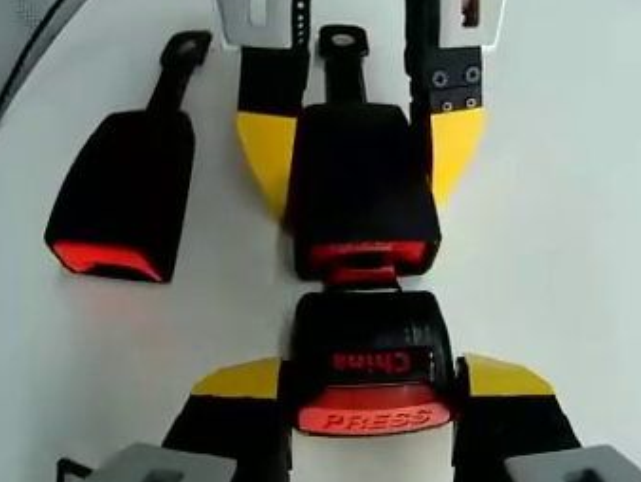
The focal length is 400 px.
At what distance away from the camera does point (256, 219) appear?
0.164 meters

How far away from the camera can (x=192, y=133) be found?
0.164 meters

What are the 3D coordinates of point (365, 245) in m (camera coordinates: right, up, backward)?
(0.014, -0.002, -0.129)

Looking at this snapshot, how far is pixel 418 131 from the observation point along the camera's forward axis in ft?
0.466

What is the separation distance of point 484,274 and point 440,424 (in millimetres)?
66

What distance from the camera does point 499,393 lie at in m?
0.085

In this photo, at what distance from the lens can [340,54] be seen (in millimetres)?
198

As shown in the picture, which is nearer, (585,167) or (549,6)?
(585,167)

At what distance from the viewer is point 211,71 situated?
204 millimetres

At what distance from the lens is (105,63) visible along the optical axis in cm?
21.2

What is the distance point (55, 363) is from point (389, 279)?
13.8 centimetres

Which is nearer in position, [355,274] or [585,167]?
[355,274]

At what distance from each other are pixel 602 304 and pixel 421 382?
0.102 m

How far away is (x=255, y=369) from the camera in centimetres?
10.5

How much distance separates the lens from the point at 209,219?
16.4cm

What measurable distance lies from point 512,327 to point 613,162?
0.124 metres

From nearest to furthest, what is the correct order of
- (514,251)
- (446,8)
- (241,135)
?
1. (446,8)
2. (241,135)
3. (514,251)

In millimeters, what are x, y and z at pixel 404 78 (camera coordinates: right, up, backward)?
(45, 88, -202)

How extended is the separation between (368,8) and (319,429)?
24.4 centimetres

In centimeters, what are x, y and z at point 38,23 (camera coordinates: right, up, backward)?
(-22.5, 15.5, -21.8)

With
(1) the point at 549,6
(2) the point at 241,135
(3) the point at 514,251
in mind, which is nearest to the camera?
(2) the point at 241,135

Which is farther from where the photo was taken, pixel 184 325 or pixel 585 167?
pixel 585 167

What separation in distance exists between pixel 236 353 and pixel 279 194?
61 mm
